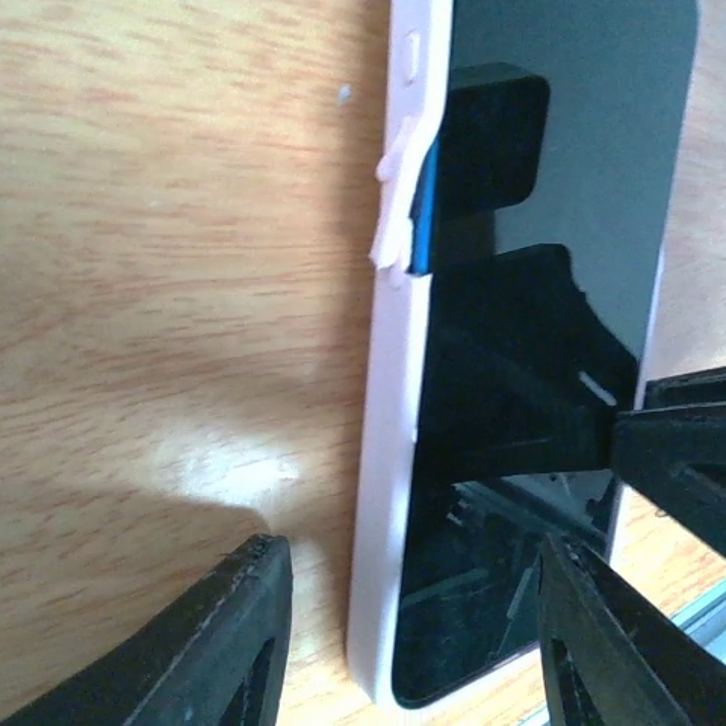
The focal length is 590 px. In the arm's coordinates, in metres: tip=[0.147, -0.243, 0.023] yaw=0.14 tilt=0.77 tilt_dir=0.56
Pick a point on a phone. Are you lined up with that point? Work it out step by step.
Phone: pixel (534, 112)
Going straight down, the gripper lands at: (393, 555)
Error right in the picture ~ 0.027 m
Error up in the picture ~ 0.074 m
Picture right, in the arm's axes = (cos(yaw), sin(yaw)) = (cos(0.14), sin(0.14)) = (0.990, 0.140)
Picture up, in the arm's axes = (-sin(yaw), cos(yaw)) = (-0.140, 0.990)
Move = error right * picture right + error up * picture up = 0.027 * (0.990, 0.140) + 0.074 * (-0.140, 0.990) = (0.016, 0.077) m
New position = tip + move = (0.147, -0.243) + (0.016, 0.077) = (0.163, -0.166) m
Length of the move = sqrt(0.016**2 + 0.077**2) = 0.079 m
Lined up (within 0.02 m)? 0.079 >= 0.02, so no
